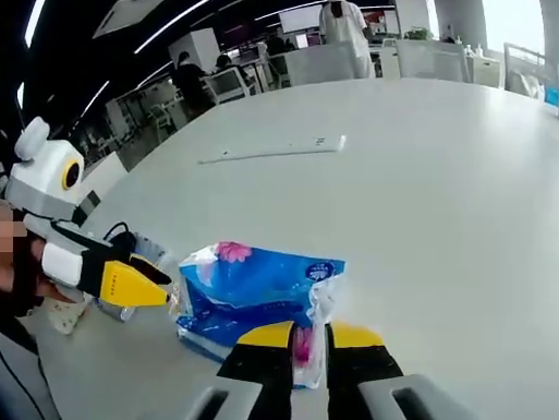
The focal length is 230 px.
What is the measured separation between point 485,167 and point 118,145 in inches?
231.18

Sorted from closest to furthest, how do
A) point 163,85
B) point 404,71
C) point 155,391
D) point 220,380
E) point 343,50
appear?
point 220,380, point 155,391, point 404,71, point 343,50, point 163,85

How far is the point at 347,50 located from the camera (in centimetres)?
114.3

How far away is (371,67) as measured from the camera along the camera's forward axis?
2032 mm

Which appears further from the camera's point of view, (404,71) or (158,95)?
(158,95)

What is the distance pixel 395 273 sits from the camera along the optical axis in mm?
163

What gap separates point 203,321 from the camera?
177mm

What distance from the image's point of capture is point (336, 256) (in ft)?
0.64

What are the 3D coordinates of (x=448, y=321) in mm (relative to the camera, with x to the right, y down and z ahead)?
(119, 79, 116)

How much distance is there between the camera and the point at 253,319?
6.28 inches

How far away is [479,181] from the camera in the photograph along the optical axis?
0.20 m

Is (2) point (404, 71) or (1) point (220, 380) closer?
(1) point (220, 380)

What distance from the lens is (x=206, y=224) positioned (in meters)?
0.29

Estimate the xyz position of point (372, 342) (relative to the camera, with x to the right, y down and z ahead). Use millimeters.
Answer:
(37, 54, 77)

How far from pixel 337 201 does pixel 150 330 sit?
0.821ft

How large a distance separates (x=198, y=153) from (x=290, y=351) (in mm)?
538

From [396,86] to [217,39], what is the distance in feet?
19.18

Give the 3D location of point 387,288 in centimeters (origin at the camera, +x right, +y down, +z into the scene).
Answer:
(8.3, 6.1, 15.6)

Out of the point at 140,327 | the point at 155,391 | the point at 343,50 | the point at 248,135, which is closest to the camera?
the point at 155,391

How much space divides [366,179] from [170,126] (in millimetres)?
4680

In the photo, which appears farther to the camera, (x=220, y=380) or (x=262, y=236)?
(x=262, y=236)

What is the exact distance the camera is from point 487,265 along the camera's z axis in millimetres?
130

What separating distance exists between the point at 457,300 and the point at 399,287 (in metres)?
0.05
